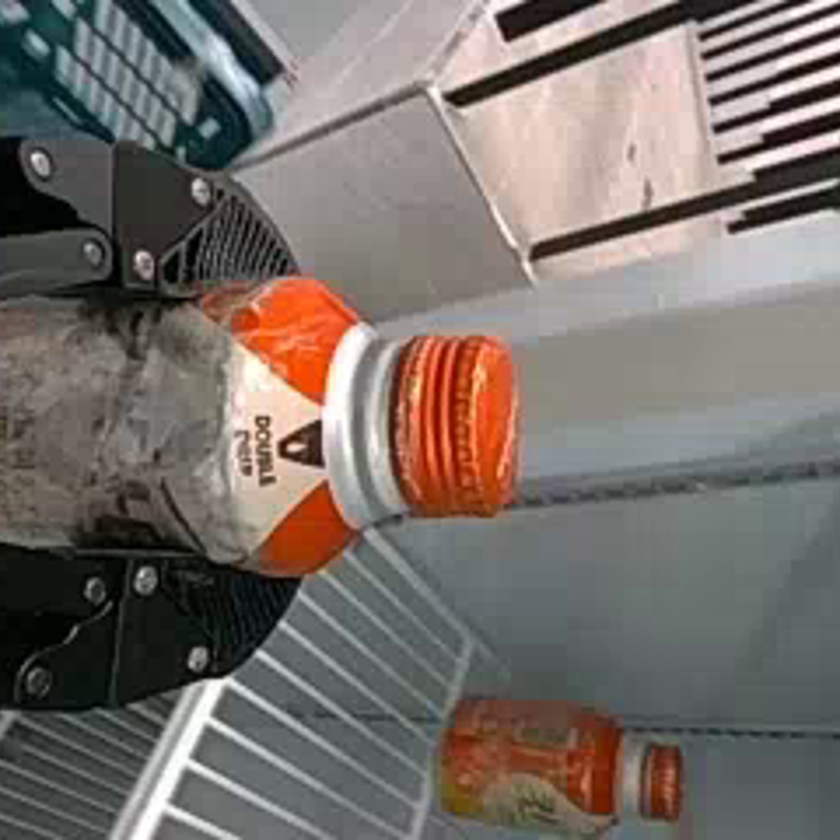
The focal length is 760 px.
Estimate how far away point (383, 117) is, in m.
1.053
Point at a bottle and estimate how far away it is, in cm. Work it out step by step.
Location: (218, 425)
Opposite edges: (209, 295), (209, 554)
Size in pixels = 554 - 295 = 259 px
Actual size: about 5.1 cm
Depth = focal length * actual size / size in pixels = 760 * 5.1 / 259 = 15.0 cm
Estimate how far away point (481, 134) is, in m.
1.126
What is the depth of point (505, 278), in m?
1.197
